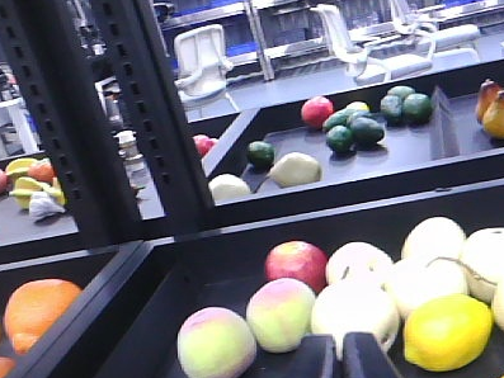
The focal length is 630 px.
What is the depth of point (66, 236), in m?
0.99
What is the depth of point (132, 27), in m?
0.78
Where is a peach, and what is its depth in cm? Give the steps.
Pixel: (278, 308)
Edge pixels: (280, 278), (280, 351)
Size in the image = 351 - 278 = 73 px
Real size: about 7.9 cm
Depth = focal length * real size / size in the image = 630 * 7.9 / 73 = 68.2 cm
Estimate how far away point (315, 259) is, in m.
0.74
